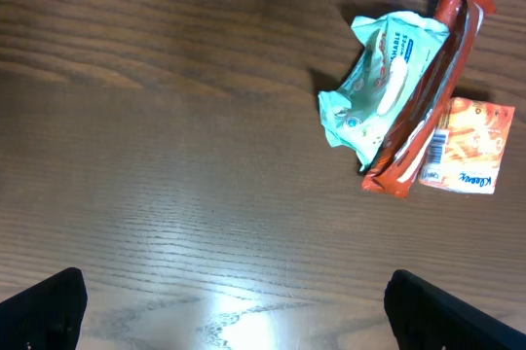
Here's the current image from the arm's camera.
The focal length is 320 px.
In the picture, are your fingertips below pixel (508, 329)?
No.

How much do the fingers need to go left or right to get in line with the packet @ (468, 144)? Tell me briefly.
188 millimetres right or so.

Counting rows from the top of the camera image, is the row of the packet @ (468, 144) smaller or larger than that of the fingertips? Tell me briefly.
The row number is smaller for the packet @ (468, 144).

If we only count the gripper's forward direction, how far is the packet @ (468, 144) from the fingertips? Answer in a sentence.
I'd say 166 millimetres.

